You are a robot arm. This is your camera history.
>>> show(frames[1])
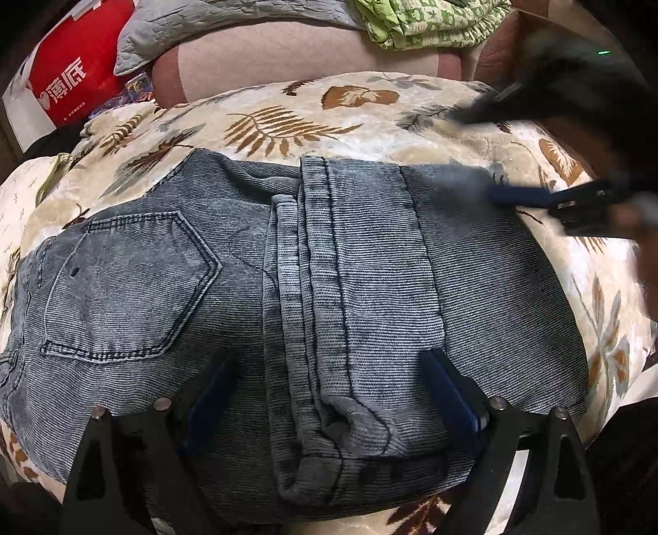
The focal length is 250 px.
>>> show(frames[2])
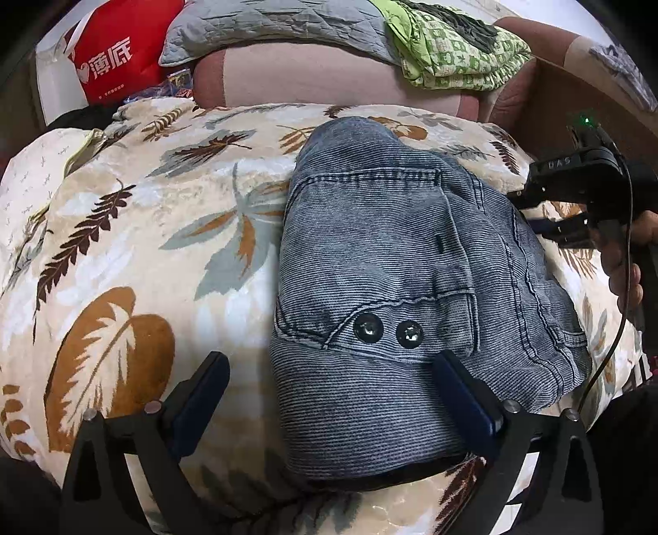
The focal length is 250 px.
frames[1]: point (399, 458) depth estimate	7.8 centimeters
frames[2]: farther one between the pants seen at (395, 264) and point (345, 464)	The pants seen at (395, 264)
